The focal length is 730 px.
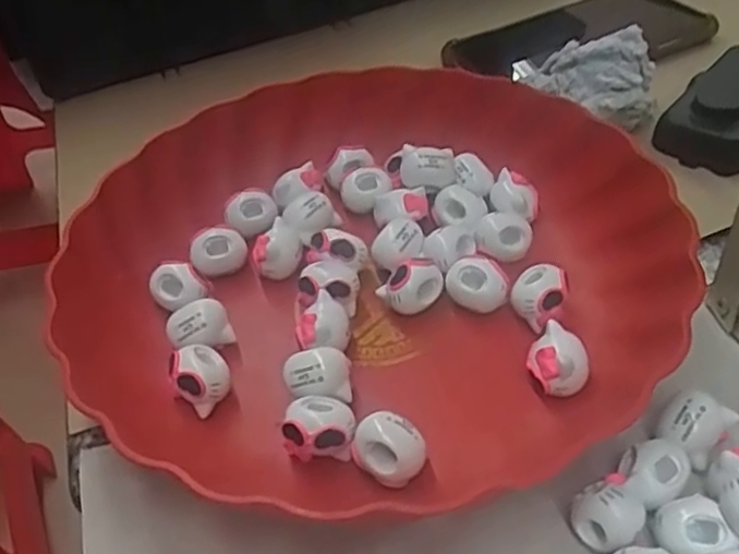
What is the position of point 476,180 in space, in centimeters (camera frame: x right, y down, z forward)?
(5.2, -4.7, 35.5)

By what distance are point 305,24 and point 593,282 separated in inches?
11.89

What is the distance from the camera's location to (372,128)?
378mm

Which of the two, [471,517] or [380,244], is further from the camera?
[380,244]

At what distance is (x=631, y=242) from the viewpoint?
0.304m

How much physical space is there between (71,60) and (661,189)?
0.440 m

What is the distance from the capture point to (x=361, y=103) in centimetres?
37.7

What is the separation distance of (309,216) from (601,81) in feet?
0.551

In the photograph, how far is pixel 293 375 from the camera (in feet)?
0.906

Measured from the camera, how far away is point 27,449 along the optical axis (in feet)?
3.620

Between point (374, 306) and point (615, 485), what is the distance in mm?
129

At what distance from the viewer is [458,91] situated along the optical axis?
374mm

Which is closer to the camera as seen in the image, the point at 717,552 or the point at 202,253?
the point at 717,552

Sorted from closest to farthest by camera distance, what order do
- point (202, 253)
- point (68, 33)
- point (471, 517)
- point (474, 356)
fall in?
1. point (471, 517)
2. point (474, 356)
3. point (202, 253)
4. point (68, 33)

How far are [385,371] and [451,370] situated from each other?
2.7cm

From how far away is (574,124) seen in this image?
339mm

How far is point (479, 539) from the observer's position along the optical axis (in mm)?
248

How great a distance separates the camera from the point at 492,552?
24.5 centimetres

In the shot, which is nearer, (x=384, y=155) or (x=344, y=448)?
(x=344, y=448)

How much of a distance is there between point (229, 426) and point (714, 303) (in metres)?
0.206

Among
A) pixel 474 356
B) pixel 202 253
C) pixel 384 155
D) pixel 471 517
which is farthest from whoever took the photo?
pixel 384 155

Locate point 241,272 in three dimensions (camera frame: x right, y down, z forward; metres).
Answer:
(-0.059, -0.002, 0.337)

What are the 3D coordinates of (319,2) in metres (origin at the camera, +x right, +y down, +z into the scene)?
(-0.033, -0.185, 0.493)
